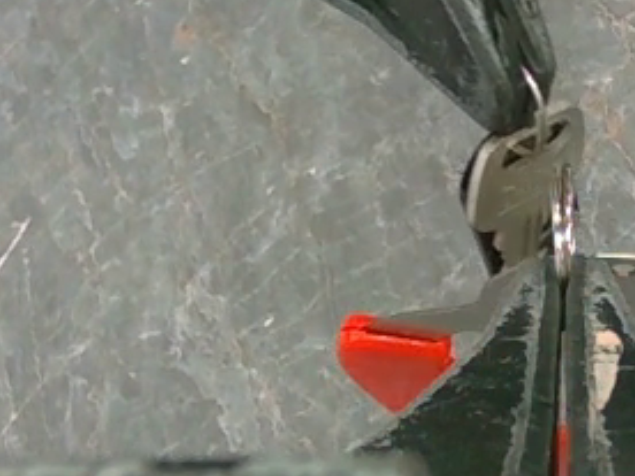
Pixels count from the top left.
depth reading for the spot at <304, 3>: 57.6 cm
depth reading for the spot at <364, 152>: 50.4 cm
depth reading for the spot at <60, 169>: 61.5 cm
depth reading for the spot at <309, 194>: 51.1 cm
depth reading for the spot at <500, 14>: 13.8 cm
